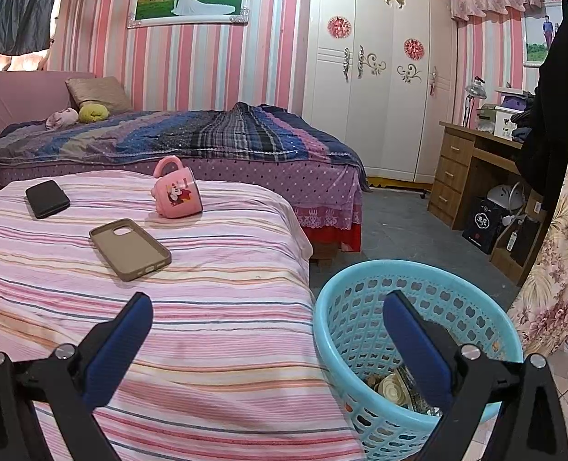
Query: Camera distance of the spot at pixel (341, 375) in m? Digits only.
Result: 0.20
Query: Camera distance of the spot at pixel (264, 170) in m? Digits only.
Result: 1.00
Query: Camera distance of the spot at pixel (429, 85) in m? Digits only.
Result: 2.19
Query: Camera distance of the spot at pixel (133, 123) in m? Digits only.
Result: 1.30
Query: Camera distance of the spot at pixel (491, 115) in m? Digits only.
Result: 1.65
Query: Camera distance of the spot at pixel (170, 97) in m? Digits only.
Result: 2.56
